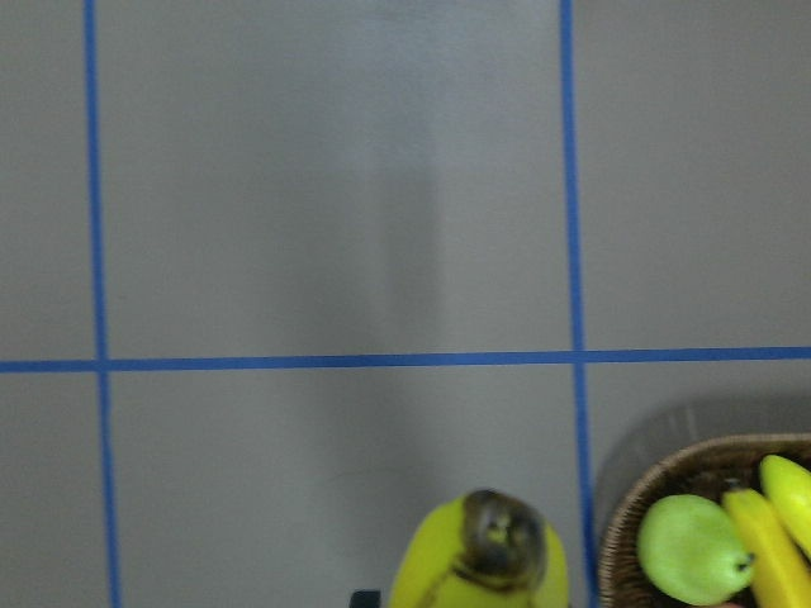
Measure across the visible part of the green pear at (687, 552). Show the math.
True span ≈ 7.3 cm
Endpoints: (648, 576), (734, 525)
Apparent span = √((734 - 648)² + (576 - 525)²) = 100 px
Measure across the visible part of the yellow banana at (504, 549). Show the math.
True span ≈ 5.0 cm
Endpoints: (407, 549), (563, 549)
Apparent span = 563 - 407 = 156 px
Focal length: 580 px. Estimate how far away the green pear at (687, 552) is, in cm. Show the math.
Depth = focal length × true span / apparent span = 580 × 7.3 / 100 = 42.3 cm
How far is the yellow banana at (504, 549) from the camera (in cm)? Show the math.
Depth = focal length × true span / apparent span = 580 × 5.0 / 156 = 18.6 cm
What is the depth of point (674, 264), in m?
0.474
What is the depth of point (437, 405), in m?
0.498
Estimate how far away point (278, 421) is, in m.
0.511
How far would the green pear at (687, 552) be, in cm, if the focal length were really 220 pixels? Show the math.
Depth = focal length × true span / apparent span = 220 × 7.3 / 100 = 16.1 cm
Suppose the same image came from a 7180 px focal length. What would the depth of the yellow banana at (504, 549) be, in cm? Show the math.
Depth = focal length × true span / apparent span = 7180 × 5.0 / 156 = 230.1 cm
